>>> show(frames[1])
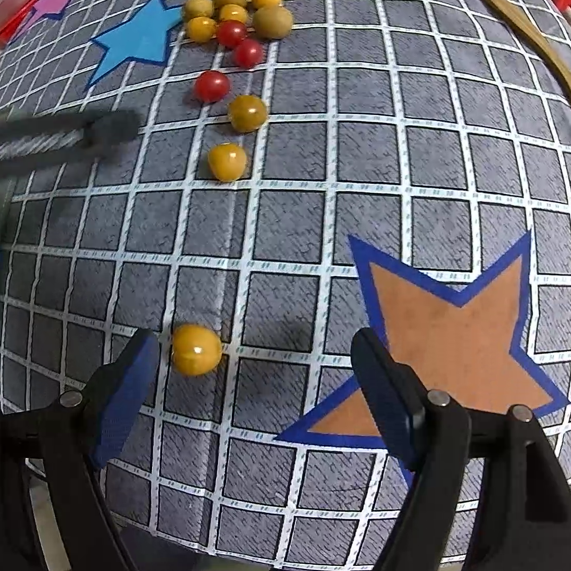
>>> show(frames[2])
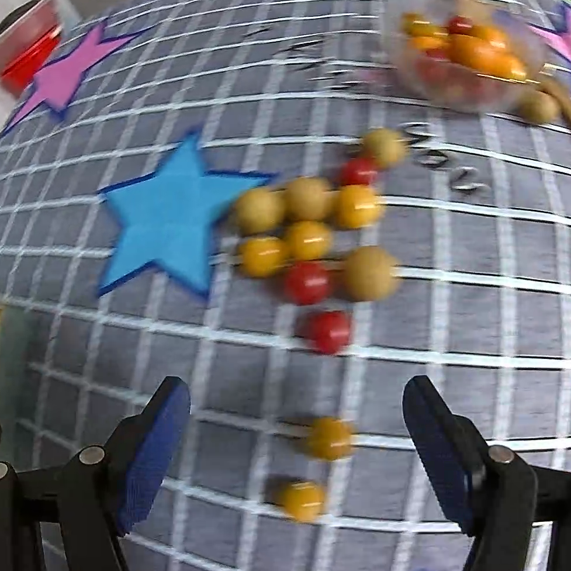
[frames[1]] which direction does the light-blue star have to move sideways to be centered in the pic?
Right.
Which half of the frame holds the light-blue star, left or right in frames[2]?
Left.
